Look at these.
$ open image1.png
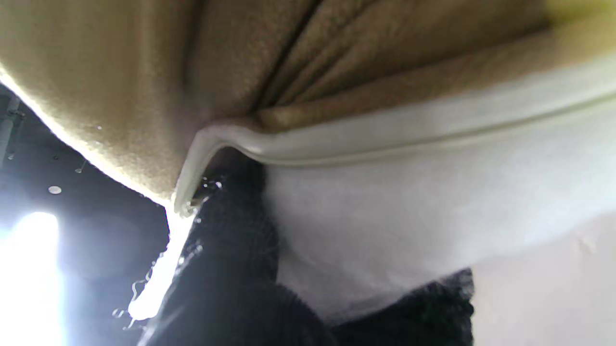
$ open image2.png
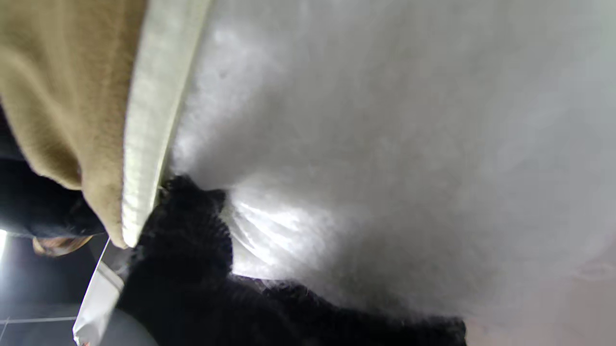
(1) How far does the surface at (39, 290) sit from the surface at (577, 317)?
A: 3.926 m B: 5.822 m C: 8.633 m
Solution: A
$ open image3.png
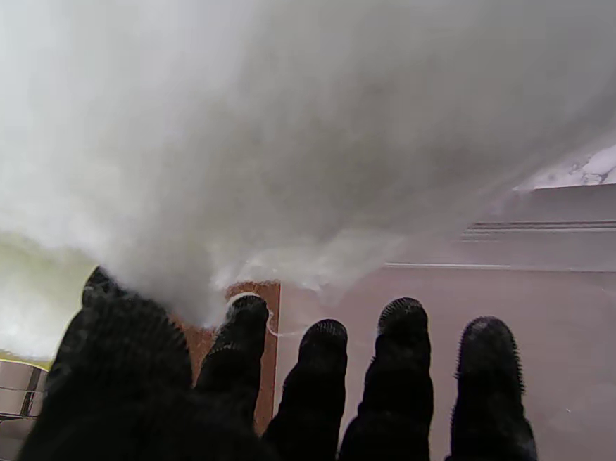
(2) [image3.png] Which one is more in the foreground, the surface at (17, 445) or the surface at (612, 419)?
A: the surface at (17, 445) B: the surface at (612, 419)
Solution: B
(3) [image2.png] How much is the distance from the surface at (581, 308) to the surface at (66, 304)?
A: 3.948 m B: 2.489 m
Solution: A
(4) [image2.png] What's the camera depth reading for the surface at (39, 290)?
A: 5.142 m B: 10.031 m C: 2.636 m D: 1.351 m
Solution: C
